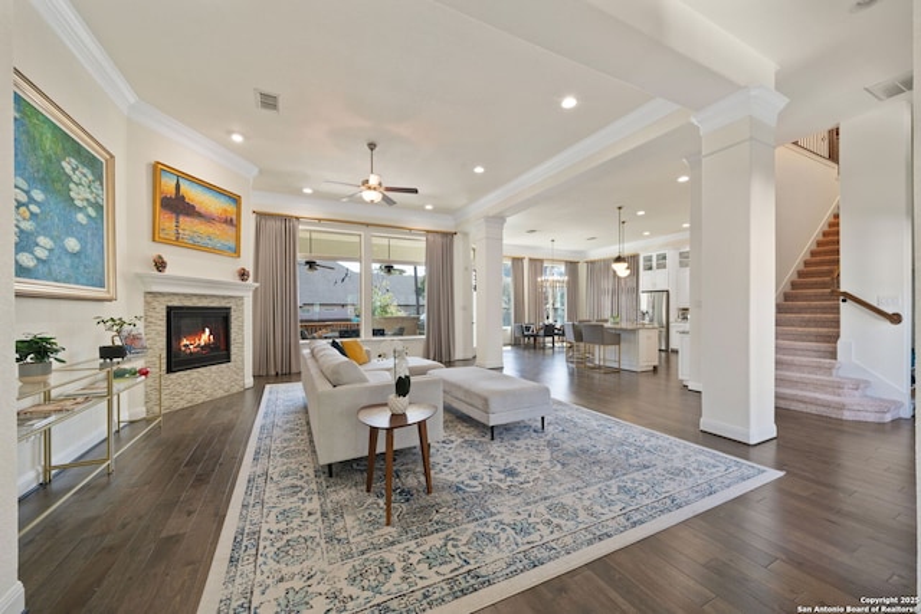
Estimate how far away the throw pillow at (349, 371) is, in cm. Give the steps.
Opposite edges: (325, 377), (364, 372)
Physical size ≈ 29.3 cm
Apparent size = √((364 − 325)² + (377 − 372)²) = 39 px
Focal length ≈ 370 px
Depth = focal length × physical size ÷ apparent size = 370 × 29.3 ÷ 39 = 278.0 cm
